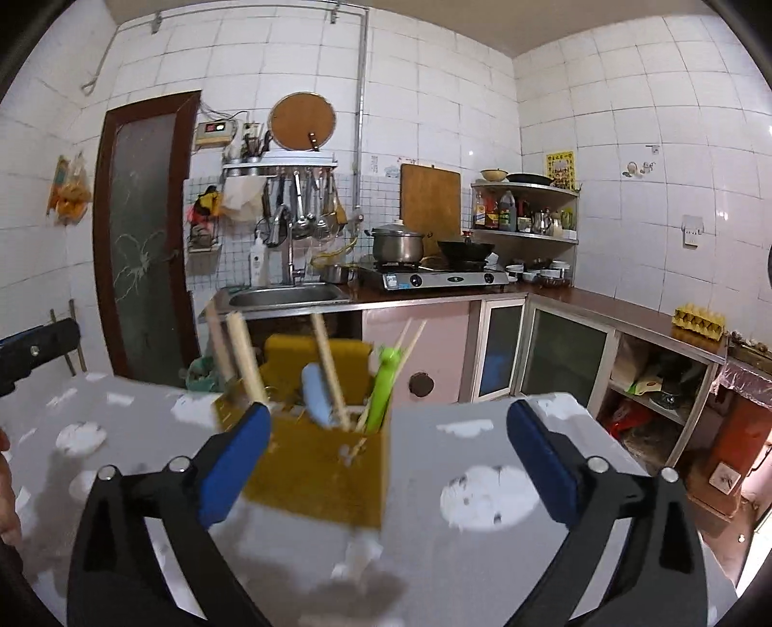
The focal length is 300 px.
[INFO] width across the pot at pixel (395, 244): 0.224 m
